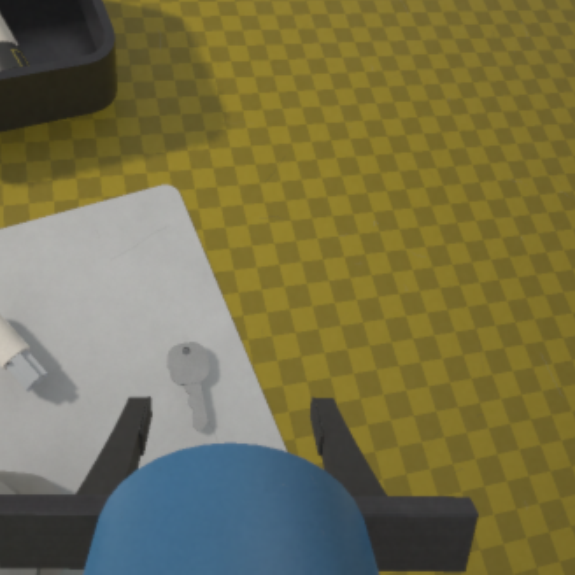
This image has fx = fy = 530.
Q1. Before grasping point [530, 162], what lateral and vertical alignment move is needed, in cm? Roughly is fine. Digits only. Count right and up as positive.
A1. (20, 4)

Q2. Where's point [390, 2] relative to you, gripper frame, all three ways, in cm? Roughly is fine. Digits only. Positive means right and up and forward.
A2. (12, 14, 29)

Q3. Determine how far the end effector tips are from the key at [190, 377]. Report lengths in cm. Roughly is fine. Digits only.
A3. 9

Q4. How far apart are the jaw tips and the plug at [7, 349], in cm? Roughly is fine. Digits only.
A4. 13

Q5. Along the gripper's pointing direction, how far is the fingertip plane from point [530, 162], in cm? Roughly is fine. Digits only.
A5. 21

